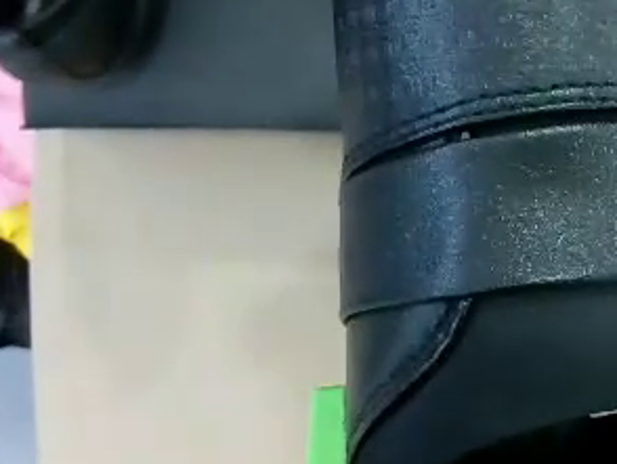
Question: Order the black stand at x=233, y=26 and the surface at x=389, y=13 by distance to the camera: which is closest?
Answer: the surface at x=389, y=13

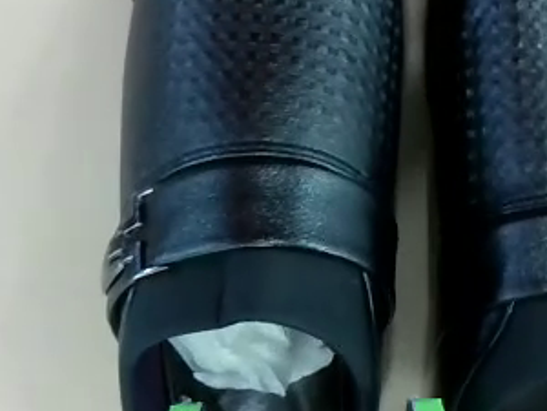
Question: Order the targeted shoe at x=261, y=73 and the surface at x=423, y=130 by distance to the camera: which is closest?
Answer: the targeted shoe at x=261, y=73

